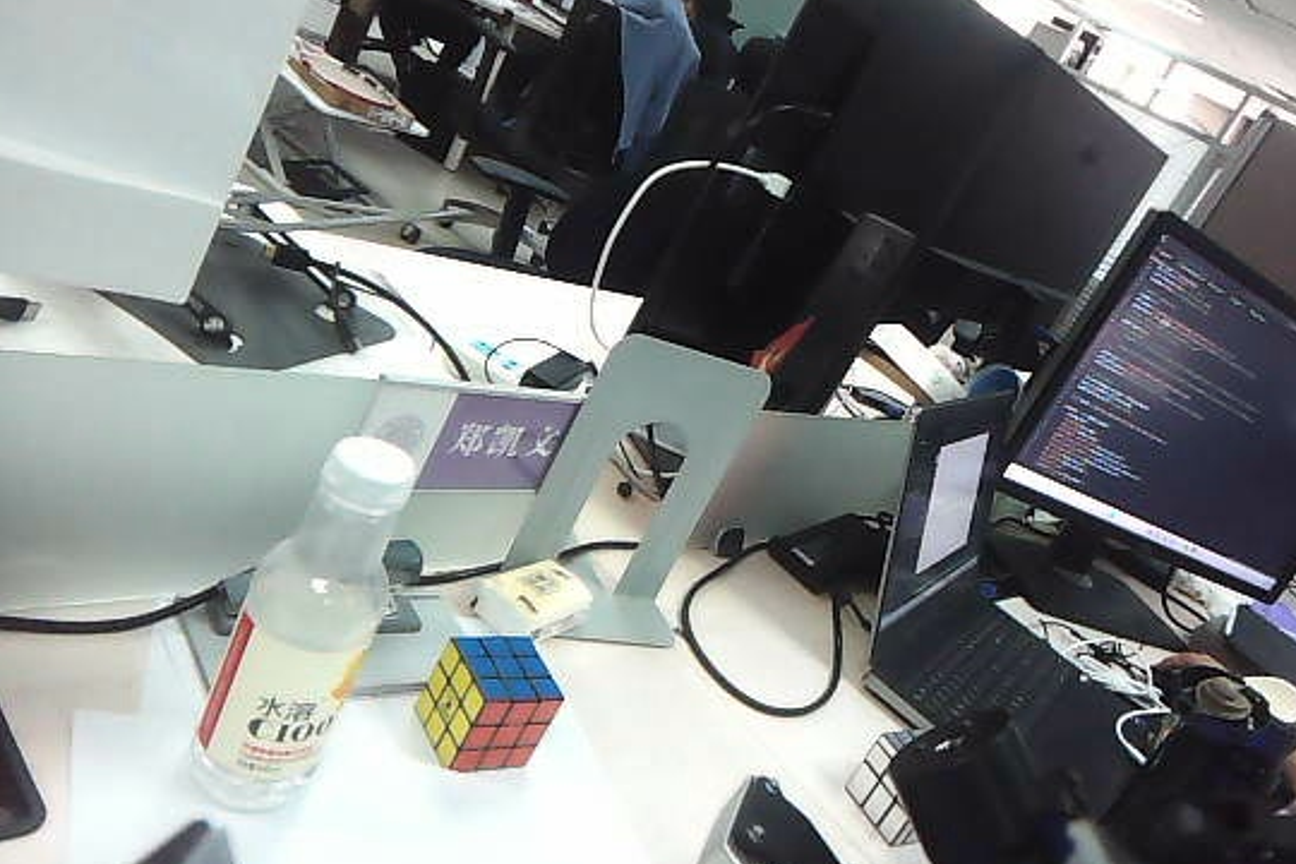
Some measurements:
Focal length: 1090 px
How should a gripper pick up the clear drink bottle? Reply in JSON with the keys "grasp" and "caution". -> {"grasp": "close around the middle of the body from the side", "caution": "squeeze gently and keep it upright"}
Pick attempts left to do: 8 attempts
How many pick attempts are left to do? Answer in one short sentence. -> There are 8 attempts left to do.
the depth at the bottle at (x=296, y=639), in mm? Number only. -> 525
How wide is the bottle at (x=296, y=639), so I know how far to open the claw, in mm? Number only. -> 62
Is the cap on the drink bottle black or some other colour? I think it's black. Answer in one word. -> White
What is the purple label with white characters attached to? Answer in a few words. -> The low grey desk partition
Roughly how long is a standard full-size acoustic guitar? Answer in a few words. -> About one metre
